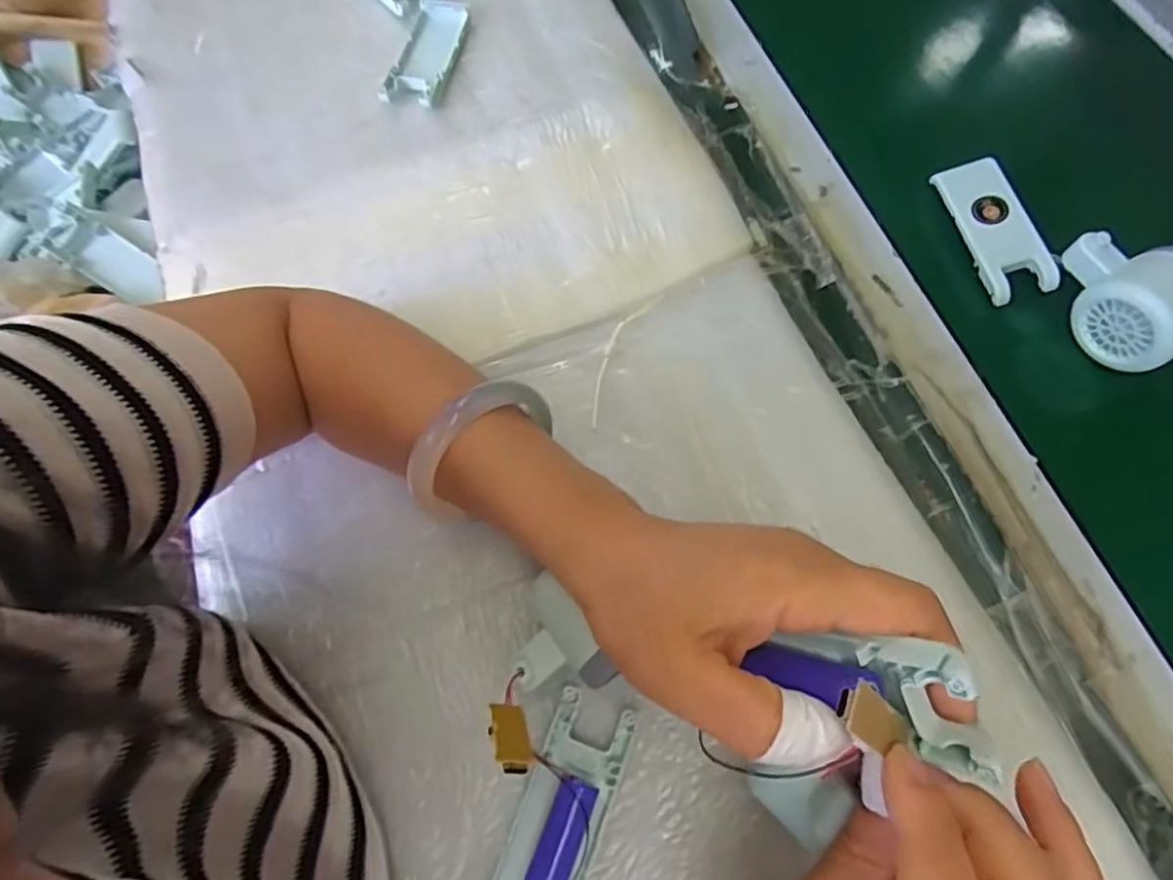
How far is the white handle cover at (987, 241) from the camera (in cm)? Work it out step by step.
Endpoints: (977, 160), (1044, 293)
Actual span ≈ 9.7 cm
Span in pixels = √((1044 - 977)² + (293 - 160)²) = 149 px
Focal length ≈ 640 px
Depth = focal length × actual span / span in pixels = 640 × 9.7 / 149 = 41.7 cm
